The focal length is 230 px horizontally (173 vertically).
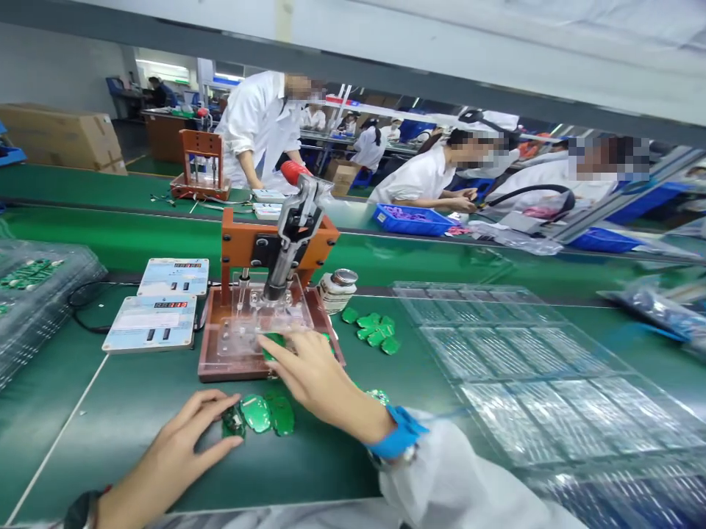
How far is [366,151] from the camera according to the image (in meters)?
3.53

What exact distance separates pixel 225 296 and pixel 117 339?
188 mm

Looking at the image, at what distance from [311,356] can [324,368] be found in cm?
2.0

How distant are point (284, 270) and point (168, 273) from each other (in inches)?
12.54

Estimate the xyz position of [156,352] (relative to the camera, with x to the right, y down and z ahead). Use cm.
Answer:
(-29.0, 18.2, 27.6)

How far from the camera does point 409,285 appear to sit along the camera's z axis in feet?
2.07

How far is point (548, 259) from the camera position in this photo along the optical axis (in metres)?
1.29

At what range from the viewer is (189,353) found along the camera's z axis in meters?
0.30

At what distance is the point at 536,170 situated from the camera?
1.64 metres

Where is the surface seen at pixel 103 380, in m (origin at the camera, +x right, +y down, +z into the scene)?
(-0.324, 0.211, 0.221)

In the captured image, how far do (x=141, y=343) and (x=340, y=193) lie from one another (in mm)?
3652

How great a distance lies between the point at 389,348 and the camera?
46.0 cm

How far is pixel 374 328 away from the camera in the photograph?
0.48 meters

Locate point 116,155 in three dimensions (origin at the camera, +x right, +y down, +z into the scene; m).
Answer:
(-1.969, -1.270, 1.416)

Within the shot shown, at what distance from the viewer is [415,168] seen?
121.3 centimetres

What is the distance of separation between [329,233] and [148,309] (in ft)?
1.10

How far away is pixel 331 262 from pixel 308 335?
1.55m

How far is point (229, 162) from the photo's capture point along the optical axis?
1.02m
